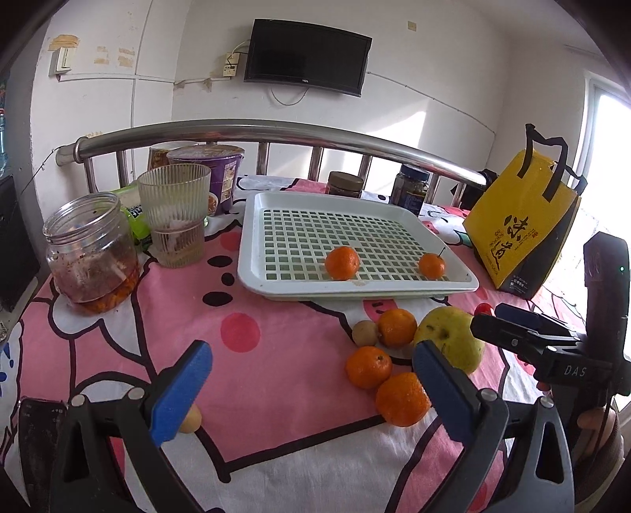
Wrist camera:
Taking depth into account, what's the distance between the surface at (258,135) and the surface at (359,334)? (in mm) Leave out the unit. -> 524
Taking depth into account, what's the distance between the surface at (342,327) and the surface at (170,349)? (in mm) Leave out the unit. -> 163
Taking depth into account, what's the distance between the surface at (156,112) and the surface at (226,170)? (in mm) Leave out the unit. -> 1231
